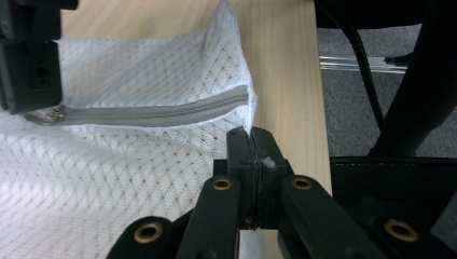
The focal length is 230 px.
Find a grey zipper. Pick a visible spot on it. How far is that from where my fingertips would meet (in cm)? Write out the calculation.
Where the fingertips would meet: pixel (249, 142), depth: about 11.2 cm
Grey zipper: pixel (156, 113), depth: about 14.5 cm
Ahead = object depth - fingertip depth = 14.5 - 11.2 = 3.3 cm
Right of the fingertips: about -5.5 cm
Down from the fingertips: about -1.6 cm
Total distance = sqrt(ahead^2 + right^2 + down^2) = sqrt(3.3^2 + (-5.5)^2 + (-1.6)^2) = 6.6 cm
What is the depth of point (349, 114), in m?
0.89
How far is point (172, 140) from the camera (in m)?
0.13
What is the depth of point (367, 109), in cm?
89.3
